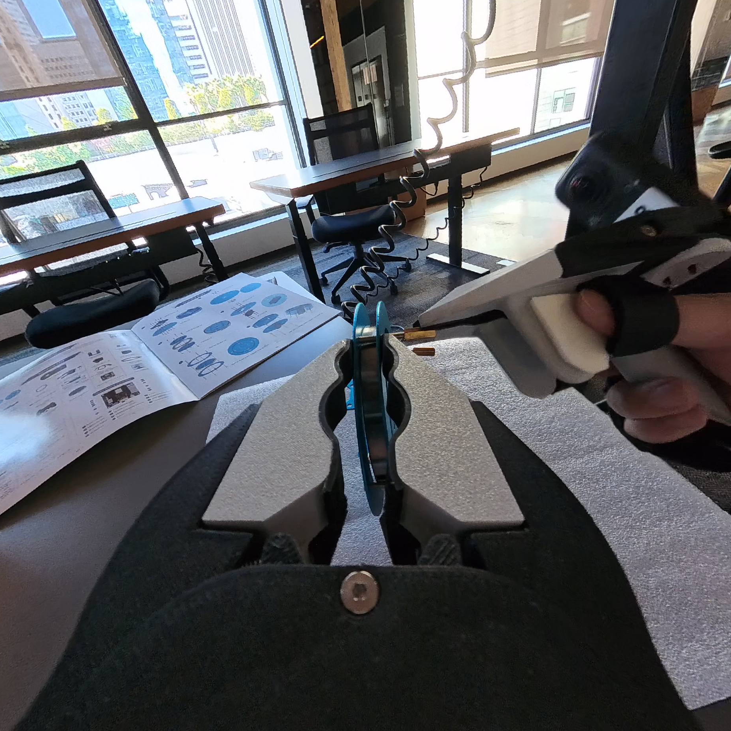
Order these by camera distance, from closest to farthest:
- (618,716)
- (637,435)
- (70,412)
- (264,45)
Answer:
(618,716) → (637,435) → (70,412) → (264,45)

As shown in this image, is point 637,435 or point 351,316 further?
point 351,316

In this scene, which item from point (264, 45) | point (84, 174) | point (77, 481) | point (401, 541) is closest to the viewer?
point (401, 541)

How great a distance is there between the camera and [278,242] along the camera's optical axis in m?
3.214

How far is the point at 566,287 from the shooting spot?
0.463 ft

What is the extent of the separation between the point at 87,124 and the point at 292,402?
3573 mm

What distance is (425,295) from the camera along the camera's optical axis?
201.0cm

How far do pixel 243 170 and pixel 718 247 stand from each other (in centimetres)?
369.3

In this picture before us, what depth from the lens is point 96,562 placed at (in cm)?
21.2

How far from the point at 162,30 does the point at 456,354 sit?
11.870 feet

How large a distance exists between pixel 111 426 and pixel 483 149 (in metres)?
1.900

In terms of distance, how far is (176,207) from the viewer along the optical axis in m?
1.380

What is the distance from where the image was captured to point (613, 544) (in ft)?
0.530

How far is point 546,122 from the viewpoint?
4422mm

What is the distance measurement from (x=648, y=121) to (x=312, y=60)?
116.22 inches

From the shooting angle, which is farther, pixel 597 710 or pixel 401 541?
pixel 401 541

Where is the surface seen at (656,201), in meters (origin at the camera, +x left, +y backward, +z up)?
(-0.164, -0.178, 0.092)

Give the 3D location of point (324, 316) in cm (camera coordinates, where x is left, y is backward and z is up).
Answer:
(5.5, -44.0, 6.7)

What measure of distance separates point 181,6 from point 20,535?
370.2 cm

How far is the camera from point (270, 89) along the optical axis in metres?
2.903

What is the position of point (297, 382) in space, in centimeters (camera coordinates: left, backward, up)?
(2.2, -10.5, -0.6)

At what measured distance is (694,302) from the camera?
0.403 feet

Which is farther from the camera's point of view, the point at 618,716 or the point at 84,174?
the point at 84,174
